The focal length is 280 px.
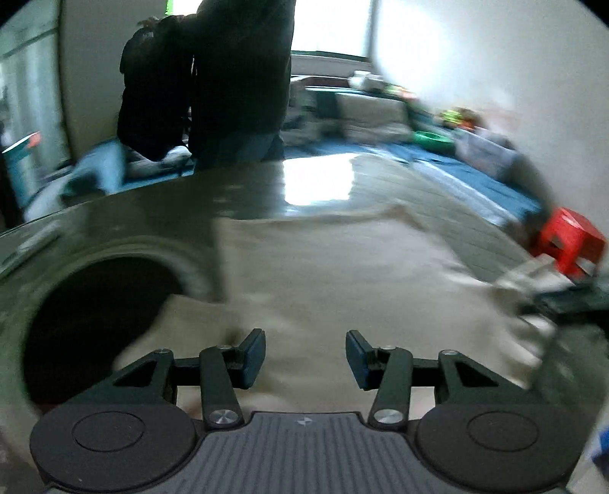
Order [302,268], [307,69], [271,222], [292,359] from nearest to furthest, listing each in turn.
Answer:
[292,359] < [302,268] < [271,222] < [307,69]

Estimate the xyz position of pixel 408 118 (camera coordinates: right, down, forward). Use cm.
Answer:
(89.3, -127.2, 206.3)

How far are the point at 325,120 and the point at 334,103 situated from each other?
15.6 centimetres

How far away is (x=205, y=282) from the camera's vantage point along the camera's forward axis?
0.296 m

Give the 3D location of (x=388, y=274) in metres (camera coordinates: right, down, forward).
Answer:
(0.095, 0.010, 0.311)

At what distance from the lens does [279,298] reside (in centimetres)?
27.4

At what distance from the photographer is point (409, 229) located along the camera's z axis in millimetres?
387

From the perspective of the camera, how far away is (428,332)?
9.77 inches

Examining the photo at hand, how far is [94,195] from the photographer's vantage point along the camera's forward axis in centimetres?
90.2

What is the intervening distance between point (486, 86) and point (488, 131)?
442mm

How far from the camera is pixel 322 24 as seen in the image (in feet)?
6.642

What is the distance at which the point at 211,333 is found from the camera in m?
0.233

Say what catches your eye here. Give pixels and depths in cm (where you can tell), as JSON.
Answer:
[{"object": "shirt", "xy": [324, 274], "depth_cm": 30.7}, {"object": "red stool", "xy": [571, 239]}]

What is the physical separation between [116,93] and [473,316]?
6.785 feet

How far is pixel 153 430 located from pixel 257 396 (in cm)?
15.6

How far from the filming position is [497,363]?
21.1cm

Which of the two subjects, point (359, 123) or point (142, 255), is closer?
point (142, 255)

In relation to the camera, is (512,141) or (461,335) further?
(512,141)
